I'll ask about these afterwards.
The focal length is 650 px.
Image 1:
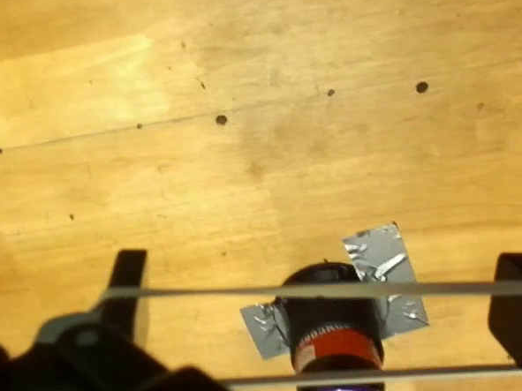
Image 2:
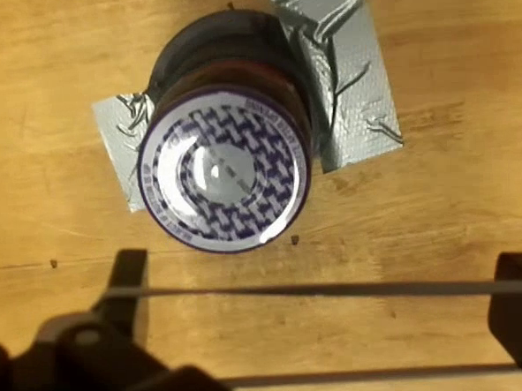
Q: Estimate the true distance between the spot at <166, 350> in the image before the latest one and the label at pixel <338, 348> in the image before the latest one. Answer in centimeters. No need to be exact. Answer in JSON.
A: {"result_cm": 21}
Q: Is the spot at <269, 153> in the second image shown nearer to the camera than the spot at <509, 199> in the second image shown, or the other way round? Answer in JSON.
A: {"result": "spot at <269, 153> in the second image shown"}
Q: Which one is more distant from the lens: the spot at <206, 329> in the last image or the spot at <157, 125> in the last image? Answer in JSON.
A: {"result": "spot at <206, 329> in the last image"}
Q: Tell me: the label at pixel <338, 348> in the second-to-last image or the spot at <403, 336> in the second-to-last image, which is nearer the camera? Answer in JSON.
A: {"result": "label at pixel <338, 348> in the second-to-last image"}
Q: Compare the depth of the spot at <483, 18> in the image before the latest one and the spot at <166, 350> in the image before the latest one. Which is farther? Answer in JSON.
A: {"result": "spot at <166, 350> in the image before the latest one"}
